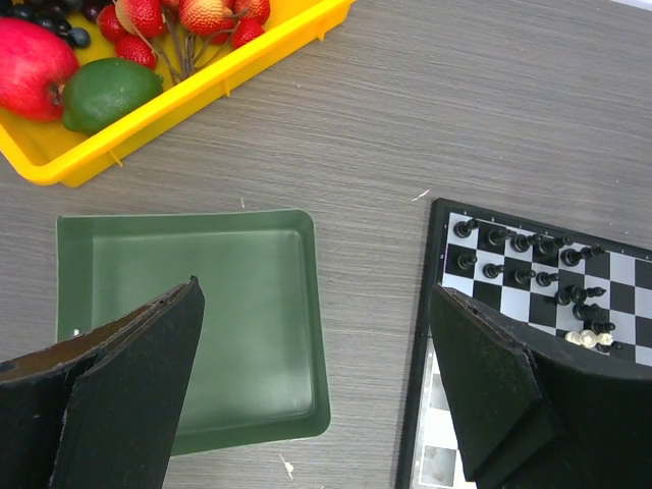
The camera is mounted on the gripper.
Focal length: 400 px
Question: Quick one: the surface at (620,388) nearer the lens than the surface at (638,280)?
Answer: yes

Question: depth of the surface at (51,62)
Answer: 31.8 centimeters

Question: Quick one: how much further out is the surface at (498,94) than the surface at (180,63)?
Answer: 9.0 centimeters

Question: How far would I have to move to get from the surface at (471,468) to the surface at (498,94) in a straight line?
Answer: 46.1 centimeters

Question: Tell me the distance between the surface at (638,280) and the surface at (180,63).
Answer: 52.5 centimeters

